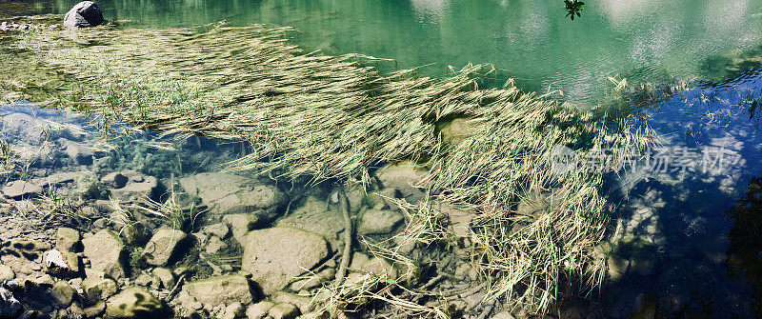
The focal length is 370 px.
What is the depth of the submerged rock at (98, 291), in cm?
206.6
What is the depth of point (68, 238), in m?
2.344
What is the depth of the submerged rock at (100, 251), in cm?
230.5
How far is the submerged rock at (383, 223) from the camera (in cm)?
270.3
